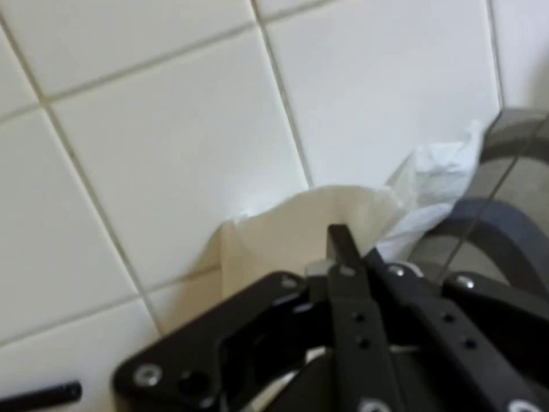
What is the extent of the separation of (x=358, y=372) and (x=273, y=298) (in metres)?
0.038

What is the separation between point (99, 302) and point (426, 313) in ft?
0.644

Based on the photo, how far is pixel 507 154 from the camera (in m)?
0.204

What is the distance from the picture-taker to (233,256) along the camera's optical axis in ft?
0.744

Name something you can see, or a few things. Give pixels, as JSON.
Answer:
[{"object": "cloth", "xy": [277, 240]}]

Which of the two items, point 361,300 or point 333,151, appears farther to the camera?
point 333,151

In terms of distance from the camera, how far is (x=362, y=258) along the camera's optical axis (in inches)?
5.47

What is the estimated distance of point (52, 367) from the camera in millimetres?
249

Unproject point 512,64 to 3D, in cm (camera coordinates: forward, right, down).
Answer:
(21.8, 12.3, -7.3)

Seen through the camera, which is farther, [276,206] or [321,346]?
[276,206]

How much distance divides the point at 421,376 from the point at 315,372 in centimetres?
2.2

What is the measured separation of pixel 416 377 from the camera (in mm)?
87

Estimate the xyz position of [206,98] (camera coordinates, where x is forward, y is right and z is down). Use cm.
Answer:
(20.8, -3.4, -5.4)

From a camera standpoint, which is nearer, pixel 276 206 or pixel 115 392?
pixel 115 392

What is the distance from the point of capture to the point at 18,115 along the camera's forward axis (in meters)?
0.203

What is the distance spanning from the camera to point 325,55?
20.7 centimetres

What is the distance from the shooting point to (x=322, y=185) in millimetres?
228

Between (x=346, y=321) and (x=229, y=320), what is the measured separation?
0.029 meters
